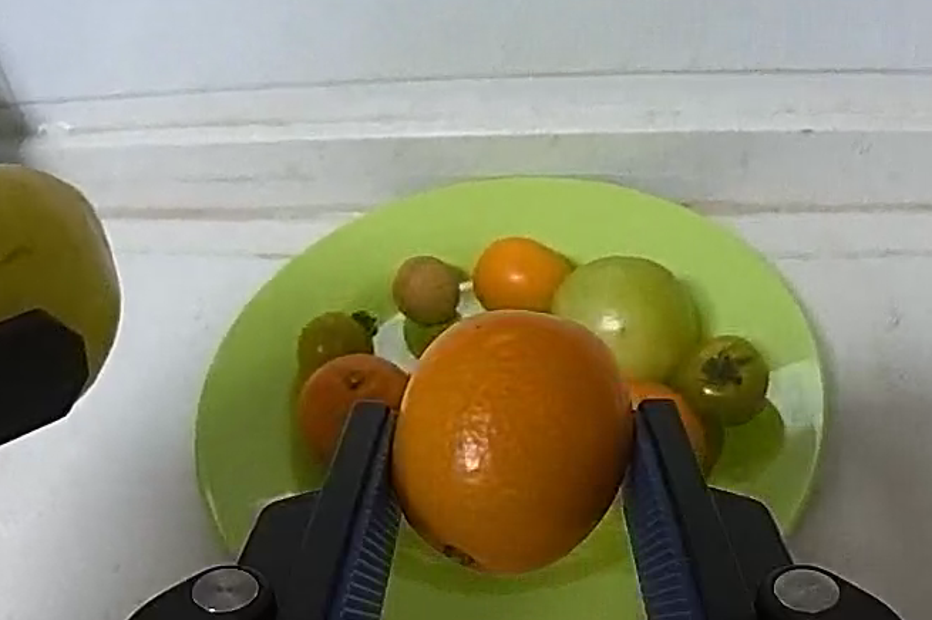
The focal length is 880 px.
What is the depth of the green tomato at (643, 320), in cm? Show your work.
True span ≈ 4.7 cm
Edges: (582, 263), (686, 360)
Span in the image = √((686 - 582)² + (360 - 263)²) = 142 px
Distance from the camera = focal length · true span / span in the image = 880 · 4.7 / 142 = 29.1 cm
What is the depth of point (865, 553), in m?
0.24
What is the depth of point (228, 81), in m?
0.39
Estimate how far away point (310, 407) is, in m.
0.27
